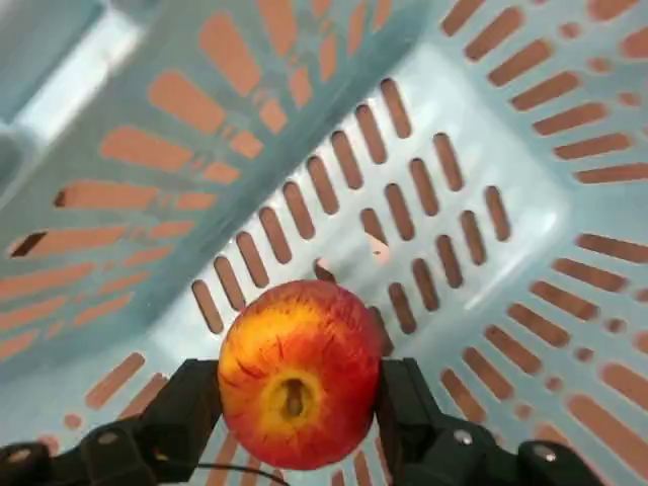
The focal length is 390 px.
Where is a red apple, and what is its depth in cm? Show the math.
Position in the image: (300, 374)
Opposite edges: (218, 375), (379, 375)
Apparent span = 379 - 218 = 161 px
Physical span ~ 5.2 cm
Depth = focal length * physical span / apparent span = 390 * 5.2 / 161 = 12.6 cm
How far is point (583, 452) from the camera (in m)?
0.150
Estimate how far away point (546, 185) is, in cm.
24.7
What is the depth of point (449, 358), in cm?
24.9
